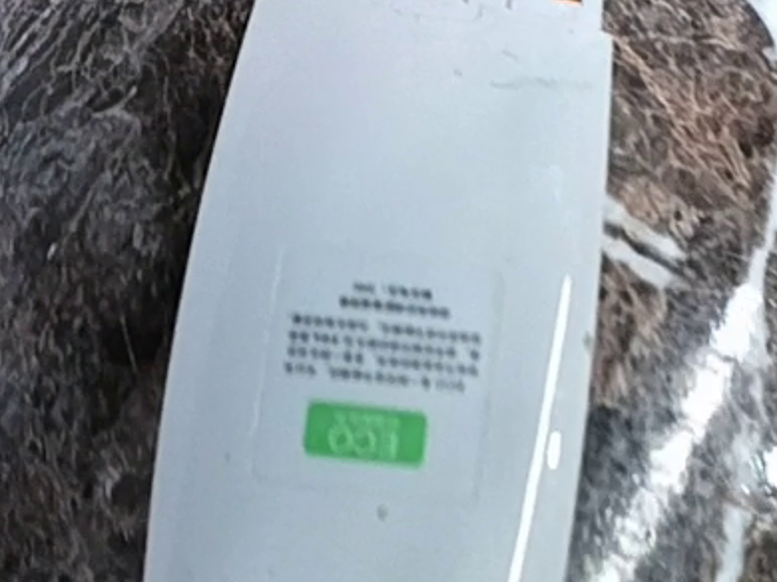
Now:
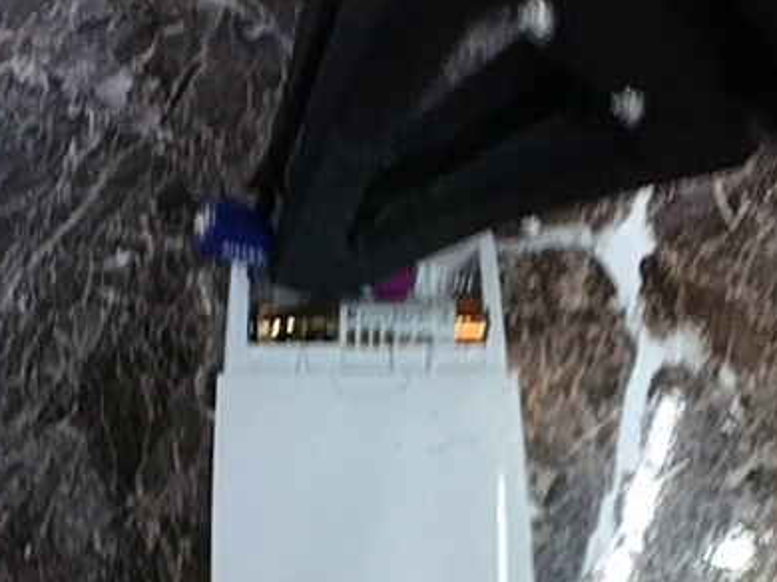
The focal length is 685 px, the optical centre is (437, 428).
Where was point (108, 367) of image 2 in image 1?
[179, 49]
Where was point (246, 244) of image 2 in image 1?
moved
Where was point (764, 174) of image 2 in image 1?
out of view
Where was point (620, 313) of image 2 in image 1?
[776, 66]
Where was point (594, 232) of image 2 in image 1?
out of view
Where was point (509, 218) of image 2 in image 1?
moved
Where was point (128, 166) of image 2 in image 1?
out of view
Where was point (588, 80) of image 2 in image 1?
out of view
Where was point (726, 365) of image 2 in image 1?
out of view
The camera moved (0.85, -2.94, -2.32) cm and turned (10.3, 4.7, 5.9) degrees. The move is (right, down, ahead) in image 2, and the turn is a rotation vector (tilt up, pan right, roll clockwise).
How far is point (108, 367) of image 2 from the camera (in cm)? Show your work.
Same point in image 1: (179, 49)
Lens distortion: too large to triangulate
Depth by eye ≈ 13.0 cm
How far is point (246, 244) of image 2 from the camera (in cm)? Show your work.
Same point in image 1: it moved, so can't triangulate
Depth by eye ≈ 10.6 cm
